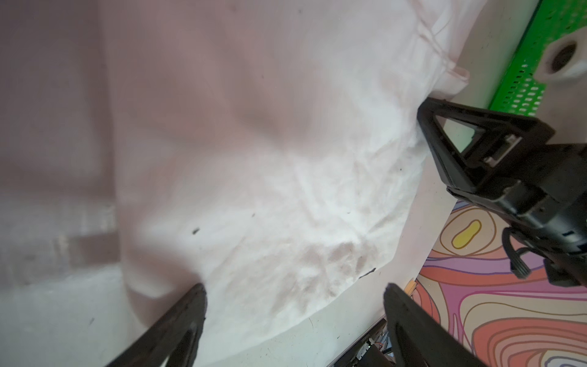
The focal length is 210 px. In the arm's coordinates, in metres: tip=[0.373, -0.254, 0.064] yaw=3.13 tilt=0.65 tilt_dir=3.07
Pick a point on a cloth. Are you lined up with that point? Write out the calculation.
Cloth: at (267, 97)
Going straight down, the gripper lands at: (257, 251)
Gap right in the picture ~ 0.015 m
Gap up in the picture ~ 0.076 m
Picture right, in the arm's axes = (cos(yaw), sin(yaw)) = (cos(3.13), sin(3.13)) = (-1.000, 0.012)
Picture up, in the arm's axes = (-sin(yaw), cos(yaw)) = (-0.012, -1.000)
Move = gap right * picture right + gap up * picture up = 0.015 * (-1.000, 0.012) + 0.076 * (-0.012, -1.000) = (-0.016, -0.076) m
Target = tip + move = (0.373, -0.254) + (-0.016, -0.076) = (0.357, -0.330) m
Distance to move = sqrt((-0.016)**2 + (-0.076)**2) = 0.078 m
Lined up (within 0.02 m)? 0.078 >= 0.02, so no
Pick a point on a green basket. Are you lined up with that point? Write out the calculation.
Green basket: at (508, 102)
Going straight down, the gripper lands at: (257, 251)
Gap right in the picture ~ 0.447 m
Gap up in the picture ~ 0.033 m
Picture right, in the arm's axes = (cos(yaw), sin(yaw)) = (cos(3.13), sin(3.13)) = (-1.000, 0.012)
Picture up, in the arm's axes = (-sin(yaw), cos(yaw)) = (-0.012, -1.000)
Move = gap right * picture right + gap up * picture up = 0.447 * (-1.000, 0.012) + 0.033 * (-0.012, -1.000) = (-0.447, -0.028) m
Target = tip + move = (0.373, -0.254) + (-0.447, -0.028) = (-0.074, -0.282) m
Distance to move = sqrt((-0.447)**2 + (-0.028)**2) = 0.448 m
Lined up (within 0.02 m)? 0.448 >= 0.02, so no
